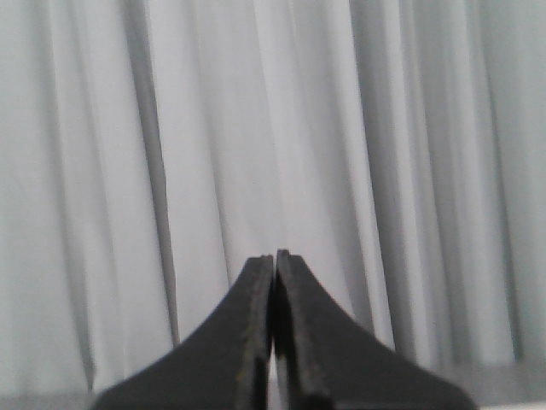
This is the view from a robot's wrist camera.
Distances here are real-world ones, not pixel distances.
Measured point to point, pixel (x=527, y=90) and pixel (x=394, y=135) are 22.0 centimetres apart.
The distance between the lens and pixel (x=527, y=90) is 66.9 centimetres.
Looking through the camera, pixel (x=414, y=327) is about 64.6 centimetres away.
